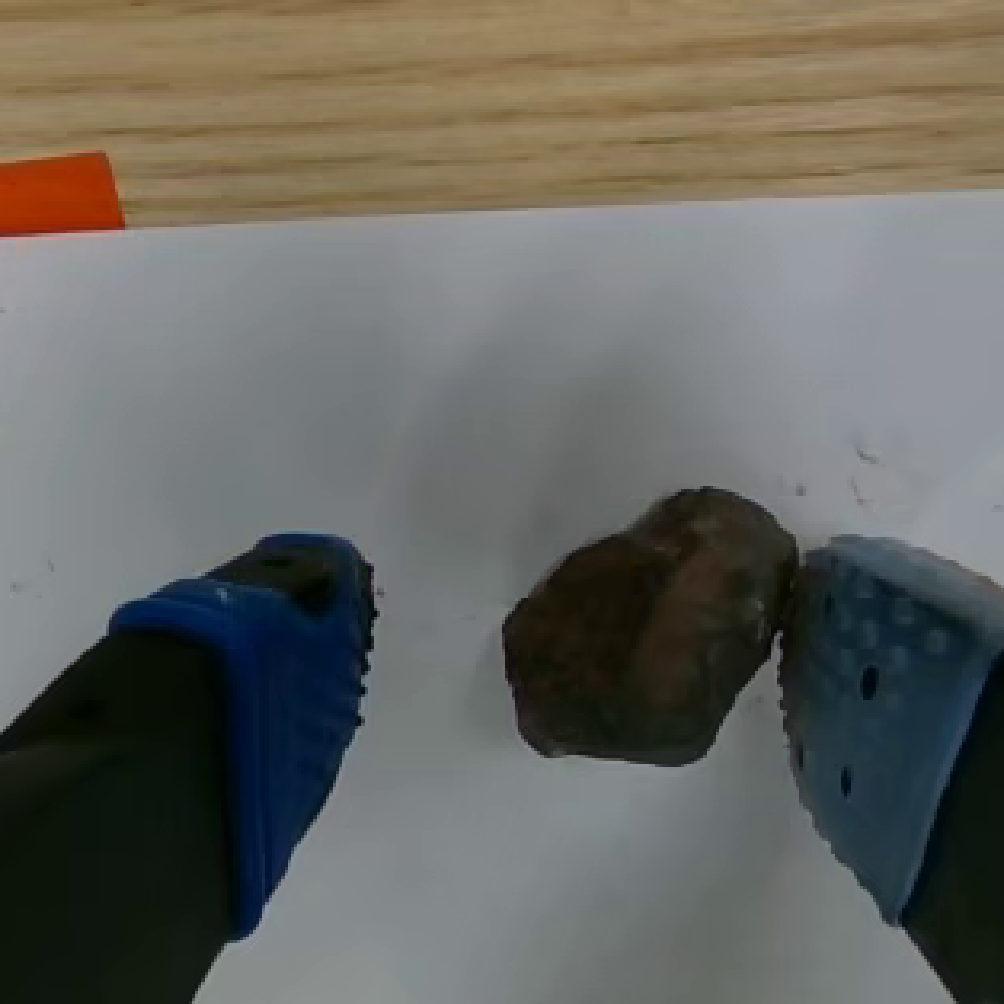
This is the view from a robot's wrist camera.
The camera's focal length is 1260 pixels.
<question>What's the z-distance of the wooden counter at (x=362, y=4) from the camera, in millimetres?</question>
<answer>about 107 mm</answer>
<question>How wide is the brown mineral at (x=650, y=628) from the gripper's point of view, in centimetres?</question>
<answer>about 2.1 cm</answer>
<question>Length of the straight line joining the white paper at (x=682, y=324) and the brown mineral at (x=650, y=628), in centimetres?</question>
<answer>about 2.8 cm</answer>
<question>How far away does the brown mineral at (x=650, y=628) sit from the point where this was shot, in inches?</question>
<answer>about 4.6 in</answer>
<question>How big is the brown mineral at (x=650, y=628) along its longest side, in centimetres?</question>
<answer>about 3.3 cm</answer>
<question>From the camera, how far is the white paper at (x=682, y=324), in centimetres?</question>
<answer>about 11.7 cm</answer>
